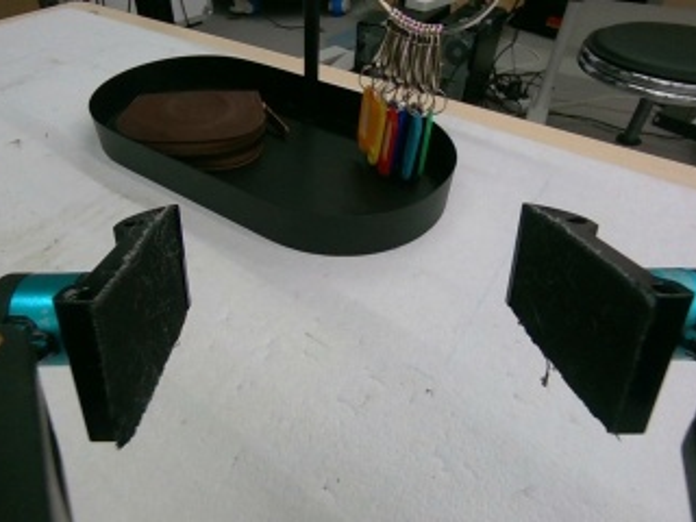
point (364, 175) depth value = 0.340 metres
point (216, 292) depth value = 0.253 metres
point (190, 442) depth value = 0.192 metres
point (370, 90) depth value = 0.312 metres
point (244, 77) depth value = 0.421 metres
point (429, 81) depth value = 0.289 metres
